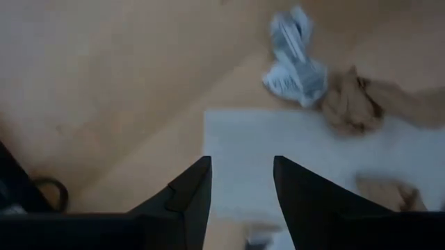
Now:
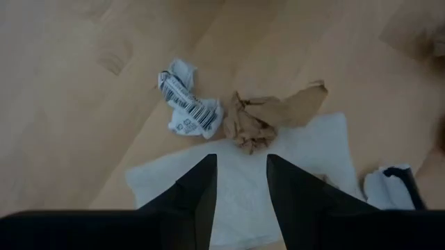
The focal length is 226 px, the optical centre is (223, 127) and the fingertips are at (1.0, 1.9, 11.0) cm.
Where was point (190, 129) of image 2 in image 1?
[287, 90]
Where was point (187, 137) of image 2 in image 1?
[280, 98]
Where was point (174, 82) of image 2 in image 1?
[294, 32]
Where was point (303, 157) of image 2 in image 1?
[398, 159]
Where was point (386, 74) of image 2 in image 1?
out of view
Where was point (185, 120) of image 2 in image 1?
[287, 78]
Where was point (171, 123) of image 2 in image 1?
[268, 75]
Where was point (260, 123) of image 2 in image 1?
[373, 110]
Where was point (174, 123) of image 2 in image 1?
[272, 77]
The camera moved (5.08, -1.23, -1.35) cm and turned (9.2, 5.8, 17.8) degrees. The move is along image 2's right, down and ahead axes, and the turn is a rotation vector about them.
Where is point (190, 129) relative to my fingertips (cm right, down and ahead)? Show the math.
Same point in image 1: (287, 90)
Lens distortion: small
With the camera's turn undone = (287, 90) rotated by (-9.2, -5.8, -17.8) degrees = (254, 113)
Shift in x = 254 - 190 = 64 px
Pixels from centre = 254 - 223 = 31 px
Depth = (focal length · move right - pixels from centre · move ahead) / shift = (226 · 5.08 - 31 · (-1.35)) / 64 = (1148.08 - (-41.85)) / 64 = 1189.93 / 64 = 18.6 cm
Right of the camera = (x - centre x) · depth / focal length = (190 - 223) · 18.6 / 226 = -2.7 cm
Down from the camera = (y - centre y) · depth / focal length = (129 - 127) · 18.6 / 226 = 0.2 cm
Offset = (right, down, depth) - fingertips = (-2.7, 0.2, 18.6) - (1.0, 1.9, 11.0) = (-3.7, -1.7, 7.6) cm
Between the fingers? no
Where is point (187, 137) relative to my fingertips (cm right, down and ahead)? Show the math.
Same point in image 1: (280, 98)
Lens distortion: small
With the camera's turn undone = (280, 98) rotated by (-9.2, -5.8, -17.8) degrees = (250, 122)
Shift in x = 250 - 187 = 63 px
Pixels from centre = 250 - 223 = 27 px
Depth = (focal length · move right - pixels from centre · move ahead) / shift = (226 · 5.08 - 27 · (-1.35)) / 63 = (1148.08 - (-36.45)) / 63 = 1184.53 / 63 = 18.8 cm
Right of the camera = (x - centre x) · depth / focal length = (187 - 223) · 18.8 / 226 = -3.0 cm
Down from the camera = (y - centre y) · depth / focal length = (137 - 127) · 18.8 / 226 = 0.8 cm
Offset = (right, down, depth) - fingertips = (-3.0, 0.8, 18.8) - (1.0, 1.9, 11.0) = (-4.0, -1.1, 7.8) cm
Between the fingers? no
